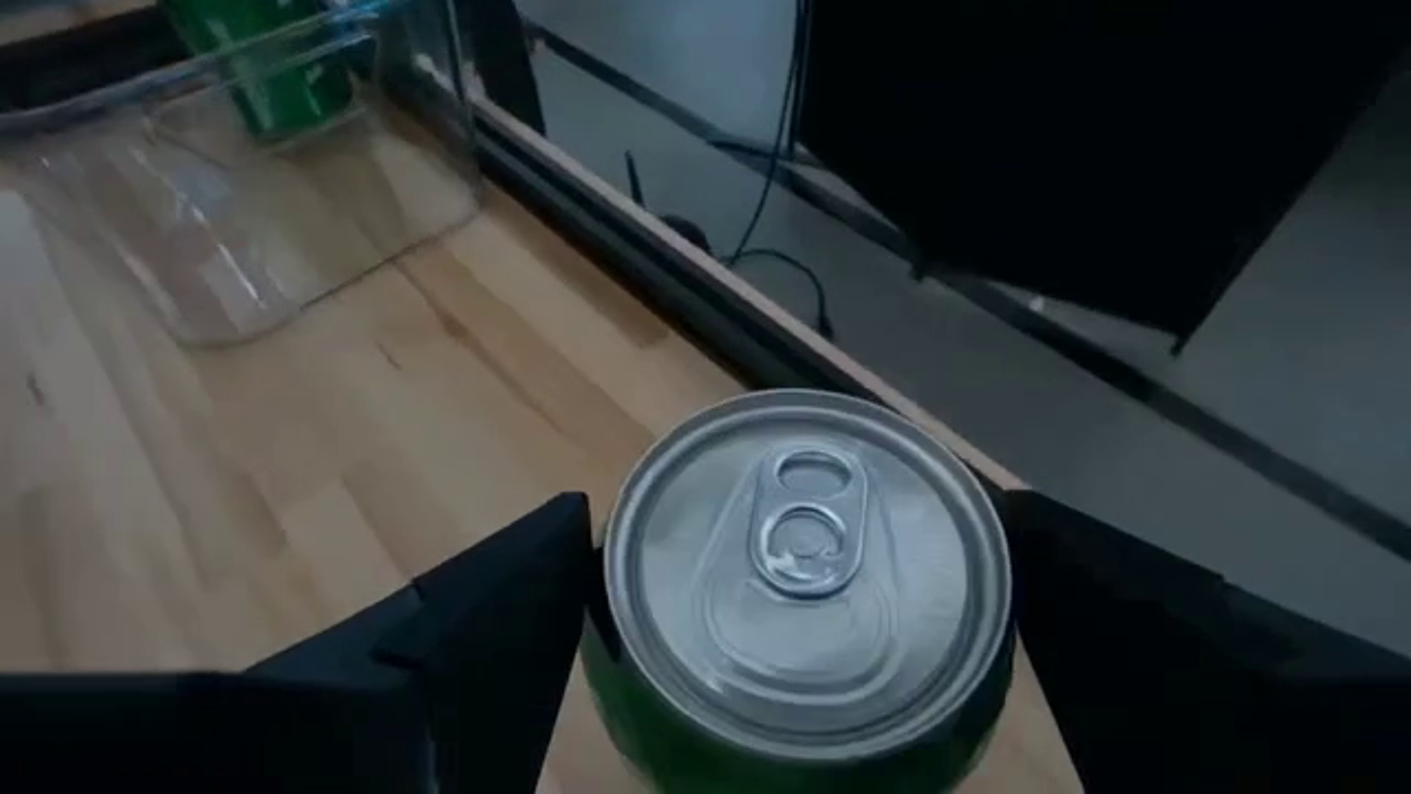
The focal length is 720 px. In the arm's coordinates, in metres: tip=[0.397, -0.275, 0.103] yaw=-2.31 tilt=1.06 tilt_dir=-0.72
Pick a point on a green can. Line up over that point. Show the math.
Green can: pixel (805, 585)
Going straight down, the gripper lands at: (783, 519)
Error right in the picture: about 0.001 m
Error up in the picture: about -0.017 m
Picture right, in the arm's axes = (cos(yaw), sin(yaw)) = (cos(-2.31), sin(-2.31)) = (-0.674, -0.739)
Picture up, in the arm's axes = (-sin(yaw), cos(yaw)) = (0.739, -0.674)
Move = error right * picture right + error up * picture up = 0.001 * (-0.674, -0.739) + (-0.017) * (0.739, -0.674) = (-0.013, 0.011) m
Target = tip + move = (0.397, -0.275) + (-0.013, 0.011) = (0.384, -0.264) m
Distance to move = sqrt((-0.013)^2 + 0.011^2) = 0.017 m
Lined up before moving (within 0.02 m)? 0.017 < 0.02, so yes
